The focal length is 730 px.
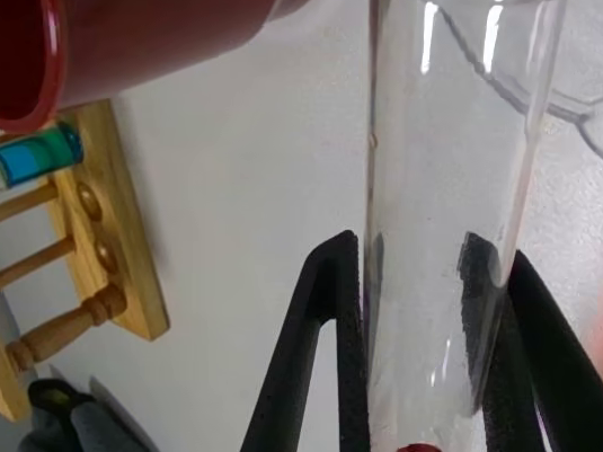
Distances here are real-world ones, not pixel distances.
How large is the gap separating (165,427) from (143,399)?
0.84 inches

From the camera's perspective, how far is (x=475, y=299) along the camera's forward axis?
0.337ft

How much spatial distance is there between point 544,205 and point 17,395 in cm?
24.0

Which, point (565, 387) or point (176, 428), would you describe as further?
point (176, 428)

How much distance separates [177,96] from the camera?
282 millimetres

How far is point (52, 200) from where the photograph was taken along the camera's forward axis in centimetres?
36.2

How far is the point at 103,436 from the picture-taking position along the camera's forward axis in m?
0.467

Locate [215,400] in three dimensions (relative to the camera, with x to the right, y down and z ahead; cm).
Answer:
(-4.4, 9.1, 37.5)

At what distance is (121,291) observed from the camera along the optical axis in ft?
1.186

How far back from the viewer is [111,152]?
323 millimetres

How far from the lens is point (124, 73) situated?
0.547ft

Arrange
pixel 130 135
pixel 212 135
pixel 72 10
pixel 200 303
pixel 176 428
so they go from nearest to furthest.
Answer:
pixel 72 10, pixel 212 135, pixel 130 135, pixel 200 303, pixel 176 428

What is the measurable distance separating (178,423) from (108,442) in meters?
0.072

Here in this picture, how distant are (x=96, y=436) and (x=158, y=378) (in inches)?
3.49

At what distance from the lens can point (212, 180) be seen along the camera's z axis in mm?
289

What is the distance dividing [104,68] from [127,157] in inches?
6.78

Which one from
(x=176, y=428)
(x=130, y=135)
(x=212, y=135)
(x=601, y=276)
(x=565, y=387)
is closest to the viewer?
(x=565, y=387)

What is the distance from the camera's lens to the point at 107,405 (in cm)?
49.4

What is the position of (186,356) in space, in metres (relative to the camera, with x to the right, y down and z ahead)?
(-0.058, 0.068, 0.375)

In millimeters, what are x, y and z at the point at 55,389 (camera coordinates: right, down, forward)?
(-178, 120, 537)

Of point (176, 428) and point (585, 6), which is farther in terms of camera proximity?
point (176, 428)

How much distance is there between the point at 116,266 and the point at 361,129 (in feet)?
0.594

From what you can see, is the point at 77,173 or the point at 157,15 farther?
the point at 77,173
